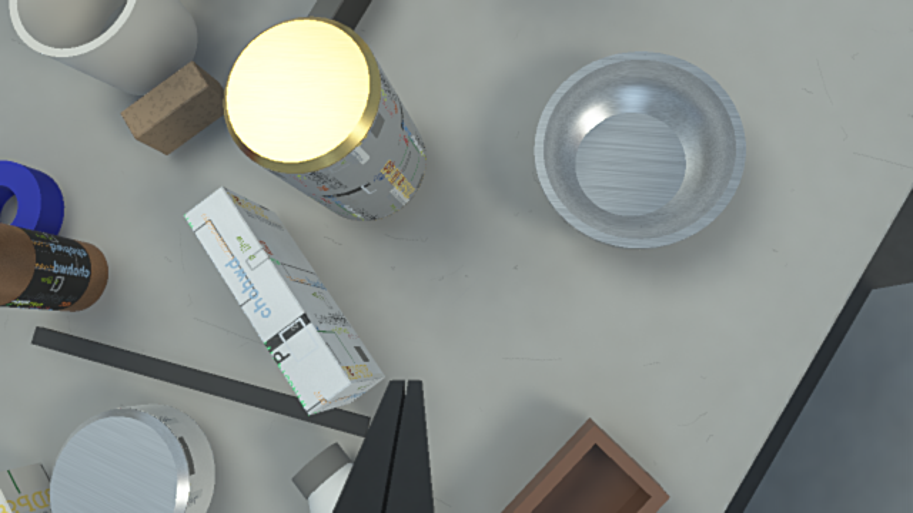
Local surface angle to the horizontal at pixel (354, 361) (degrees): 90
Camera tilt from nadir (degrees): 12
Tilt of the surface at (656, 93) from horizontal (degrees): 44
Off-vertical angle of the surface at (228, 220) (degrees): 90
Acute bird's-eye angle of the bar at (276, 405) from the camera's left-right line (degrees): 14
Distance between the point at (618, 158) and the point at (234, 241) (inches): 8
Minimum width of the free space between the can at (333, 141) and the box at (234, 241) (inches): 1
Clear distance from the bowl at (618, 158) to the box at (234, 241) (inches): 5
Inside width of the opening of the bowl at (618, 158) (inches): 4
